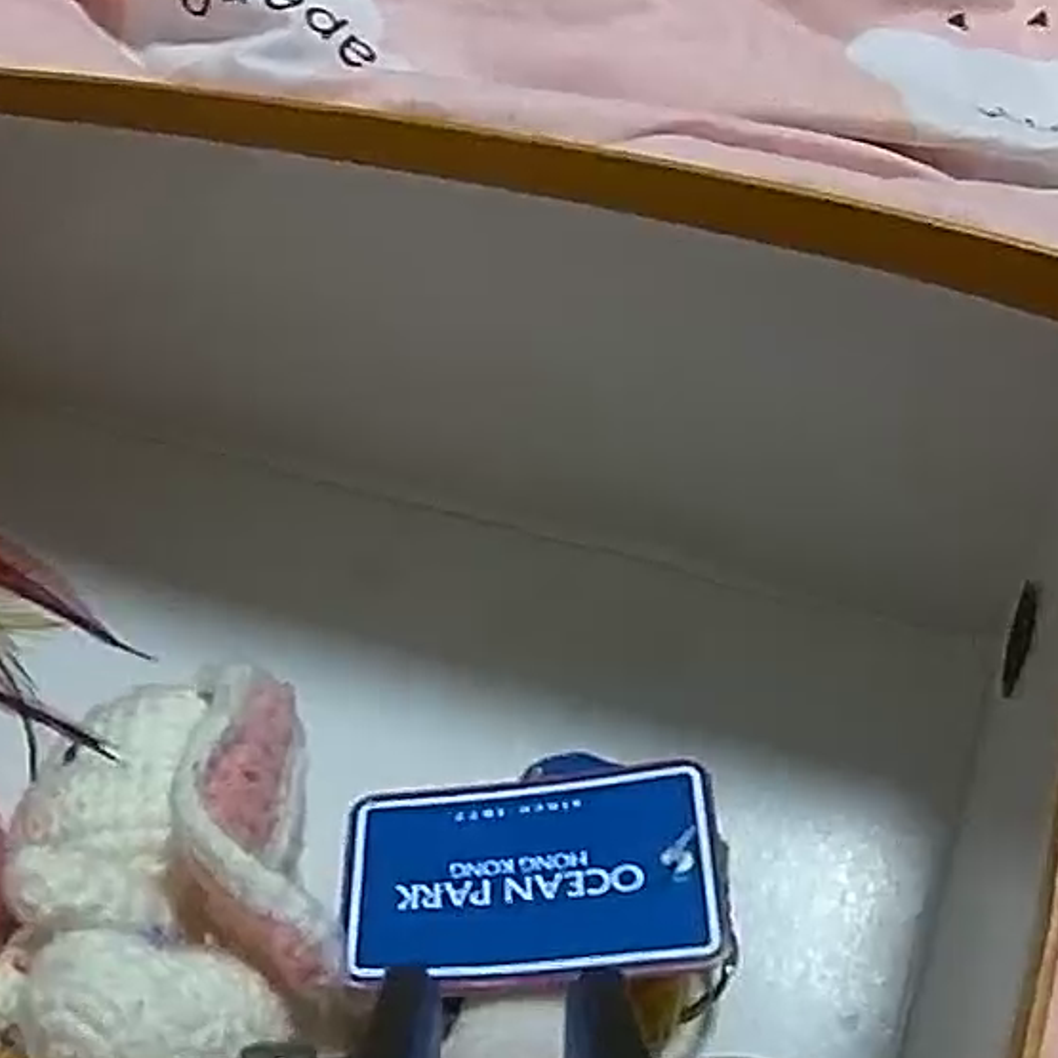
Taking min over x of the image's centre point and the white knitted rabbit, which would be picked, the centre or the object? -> The object
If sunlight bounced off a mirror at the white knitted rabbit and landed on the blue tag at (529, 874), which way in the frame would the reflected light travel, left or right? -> Right
